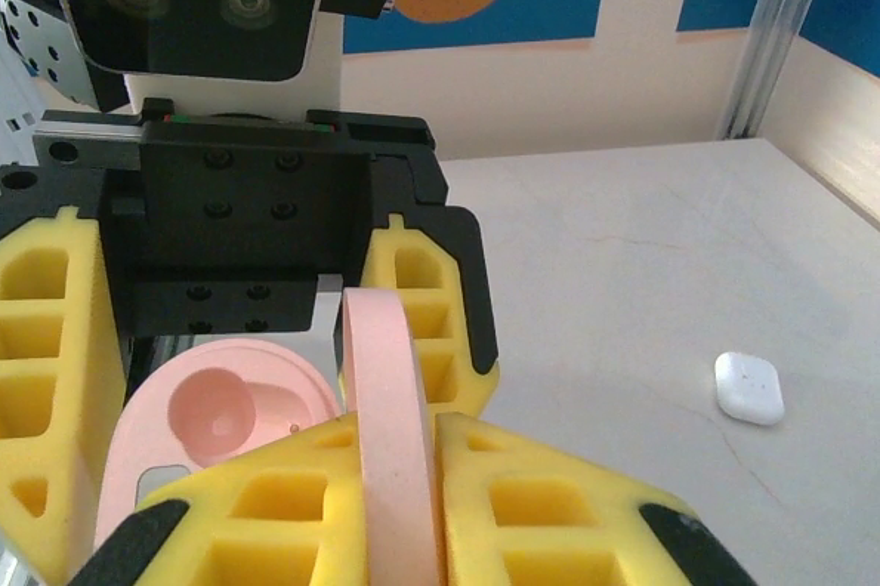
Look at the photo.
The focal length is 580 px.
**Question:** You're looking through the wrist camera. How would you move to aim straight at the lid near x=388, y=394? Answer in inches. Answer in JSON. Use signs: + is right and down.
**Answer:** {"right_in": -0.1, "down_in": -0.9}

**Question:** Relative to my gripper, is the white case near x=750, y=386 on the left or the right? Answer in JSON.
**Answer:** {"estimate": "right"}

**Question:** Approach-axis distance from fingertips to the white case near x=750, y=386, please. Answer in inches. Answer in JSON.
**Answer:** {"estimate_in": 10.6}

